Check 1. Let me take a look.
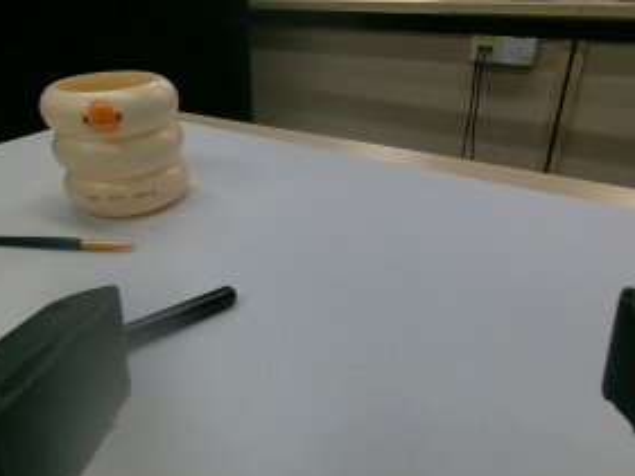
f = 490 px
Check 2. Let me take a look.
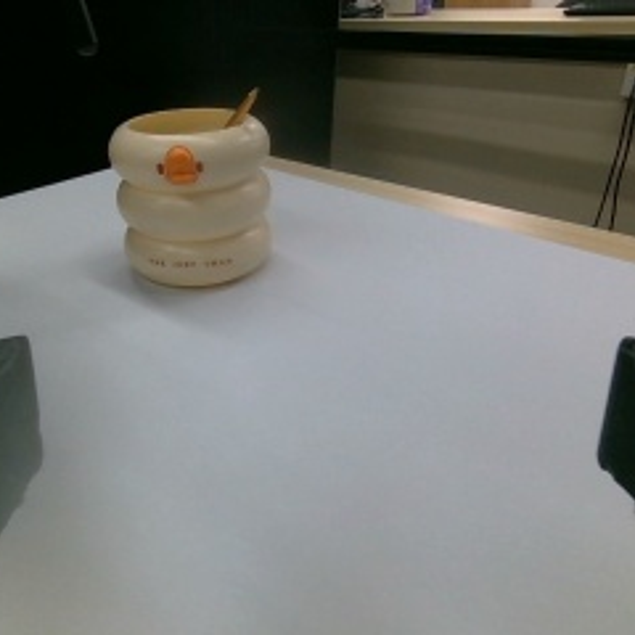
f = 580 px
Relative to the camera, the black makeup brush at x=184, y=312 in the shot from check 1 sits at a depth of 27.4cm.
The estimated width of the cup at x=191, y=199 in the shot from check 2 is 9.6cm.
